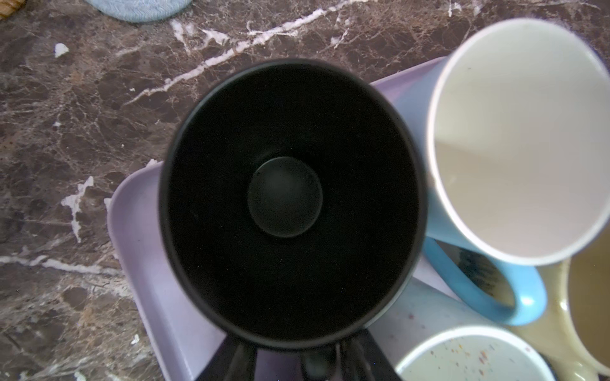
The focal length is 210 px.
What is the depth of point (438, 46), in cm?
19.0
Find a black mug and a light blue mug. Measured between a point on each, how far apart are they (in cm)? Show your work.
Black mug: at (310, 215), depth: about 15.5 cm
Light blue mug: at (505, 114), depth: about 10.7 cm
Gap across the image: about 10.9 cm
Depth gap = 15.5 - 10.7 = 4.8 cm
Total distance = sqrt(gap across the image^2 + depth gap^2) = sqrt(10.9^2 + 4.8^2) = 11.9 cm
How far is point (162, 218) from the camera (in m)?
0.064
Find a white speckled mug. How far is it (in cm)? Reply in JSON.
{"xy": [437, 342], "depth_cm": 8.1}
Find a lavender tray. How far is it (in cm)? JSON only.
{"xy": [185, 337], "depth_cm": 16.0}
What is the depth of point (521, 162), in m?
0.107
